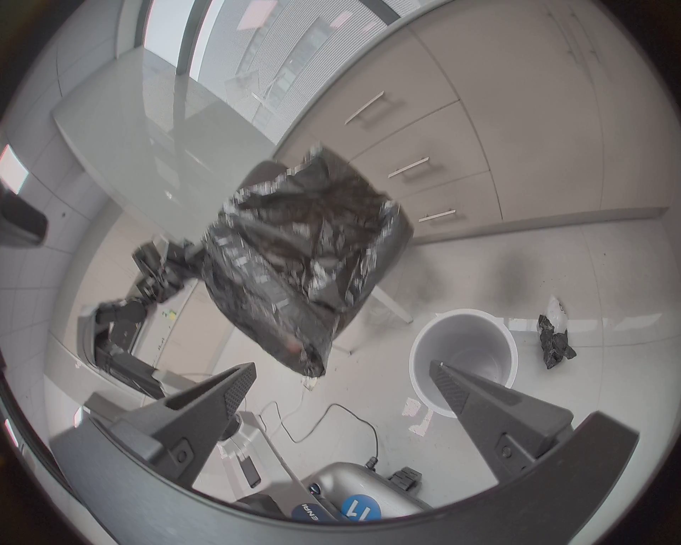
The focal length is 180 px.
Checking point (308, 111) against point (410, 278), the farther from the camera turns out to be point (410, 278).
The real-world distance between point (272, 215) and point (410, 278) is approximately 0.731m.
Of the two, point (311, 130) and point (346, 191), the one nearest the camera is point (346, 191).
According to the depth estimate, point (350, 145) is 0.536m from the camera.
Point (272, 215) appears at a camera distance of 0.271m.
